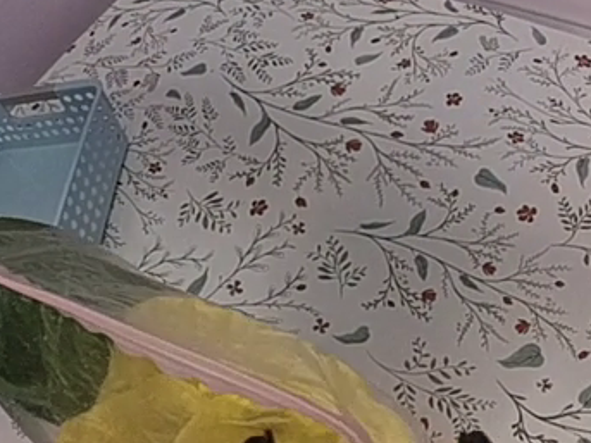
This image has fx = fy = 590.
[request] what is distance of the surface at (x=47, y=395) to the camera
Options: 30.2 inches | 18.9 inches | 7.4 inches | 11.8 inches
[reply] 7.4 inches
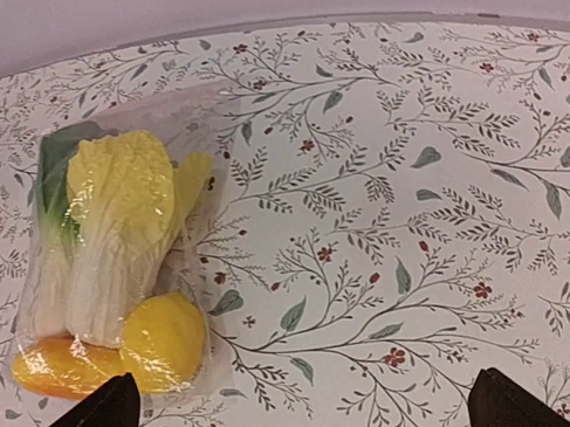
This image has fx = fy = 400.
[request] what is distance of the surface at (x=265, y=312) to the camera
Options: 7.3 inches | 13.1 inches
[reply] 13.1 inches
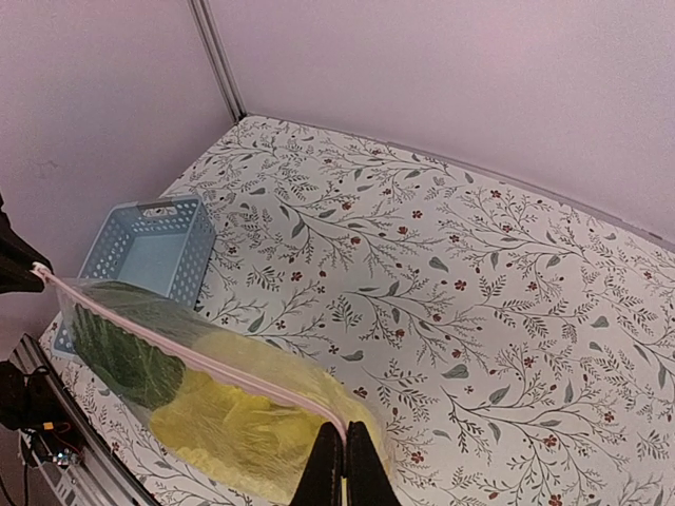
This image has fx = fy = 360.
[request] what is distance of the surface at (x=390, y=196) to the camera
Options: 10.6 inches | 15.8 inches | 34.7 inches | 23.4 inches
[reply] 23.4 inches
